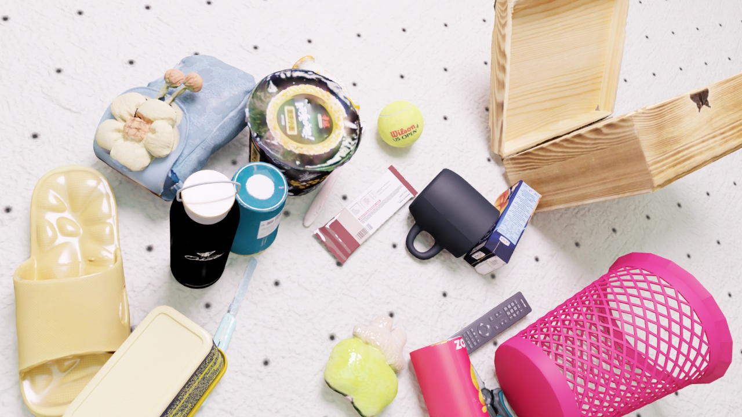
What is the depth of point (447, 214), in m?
0.667
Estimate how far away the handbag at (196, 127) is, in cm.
61.3
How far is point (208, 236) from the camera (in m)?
0.488
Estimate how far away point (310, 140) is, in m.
0.602
